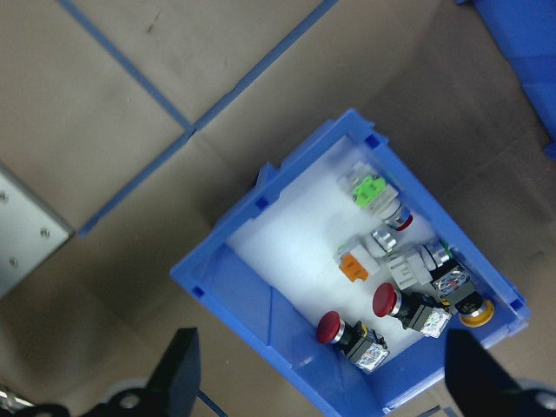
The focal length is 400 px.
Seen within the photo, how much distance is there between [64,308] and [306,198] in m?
0.32

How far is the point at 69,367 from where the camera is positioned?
503mm

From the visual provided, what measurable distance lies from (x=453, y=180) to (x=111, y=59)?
0.36 m

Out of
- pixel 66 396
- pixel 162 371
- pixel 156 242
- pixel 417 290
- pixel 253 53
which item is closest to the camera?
pixel 162 371

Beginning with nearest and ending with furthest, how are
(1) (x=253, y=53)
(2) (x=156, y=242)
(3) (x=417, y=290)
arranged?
(1) (x=253, y=53) < (3) (x=417, y=290) < (2) (x=156, y=242)

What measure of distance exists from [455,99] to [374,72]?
0.08m

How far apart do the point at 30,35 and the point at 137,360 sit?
1.227 feet

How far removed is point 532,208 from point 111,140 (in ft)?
1.43

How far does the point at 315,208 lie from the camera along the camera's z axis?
41.5 cm

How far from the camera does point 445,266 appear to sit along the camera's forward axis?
382mm

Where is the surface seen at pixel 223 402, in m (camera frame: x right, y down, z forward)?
(-0.071, 0.239, 0.495)

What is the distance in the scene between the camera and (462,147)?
402 mm

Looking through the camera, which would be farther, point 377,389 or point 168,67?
point 377,389

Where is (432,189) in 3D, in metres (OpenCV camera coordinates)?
(0.155, -0.020, 0.414)

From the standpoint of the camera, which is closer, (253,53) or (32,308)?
(253,53)

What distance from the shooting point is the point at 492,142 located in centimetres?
39.8

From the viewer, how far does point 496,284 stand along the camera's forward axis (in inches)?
12.39

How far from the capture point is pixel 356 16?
374 millimetres

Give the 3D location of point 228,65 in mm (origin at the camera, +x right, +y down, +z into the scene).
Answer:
(-50, -137, 384)

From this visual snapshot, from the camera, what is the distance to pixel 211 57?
384 millimetres

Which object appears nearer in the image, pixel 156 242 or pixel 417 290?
pixel 417 290

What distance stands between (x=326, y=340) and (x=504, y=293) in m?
0.18

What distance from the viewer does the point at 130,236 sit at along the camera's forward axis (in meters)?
0.46
